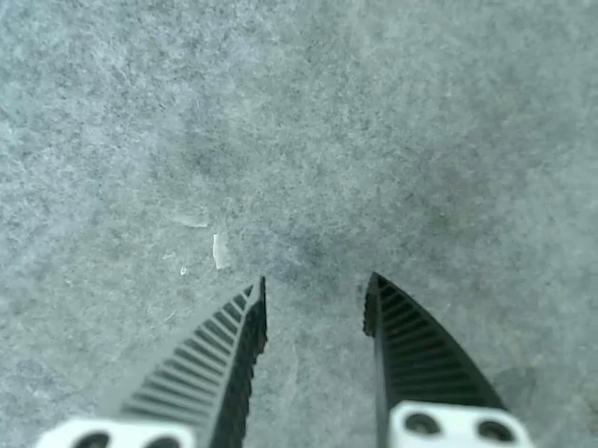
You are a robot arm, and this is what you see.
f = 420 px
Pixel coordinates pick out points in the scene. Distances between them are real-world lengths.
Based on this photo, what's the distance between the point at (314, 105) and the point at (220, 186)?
The vector from the point at (314, 105) to the point at (220, 186) has a length of 4.2 cm.
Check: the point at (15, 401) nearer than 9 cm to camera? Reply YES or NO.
NO.
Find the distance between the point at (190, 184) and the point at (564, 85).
Measured point to point, the point at (190, 184) and the point at (564, 85) are 13.4 cm apart.
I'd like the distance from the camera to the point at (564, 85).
Looking through the camera, the point at (564, 85) is about 14.7 cm away.
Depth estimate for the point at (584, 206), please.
The distance from the camera to the point at (584, 206) is 15.7 cm.
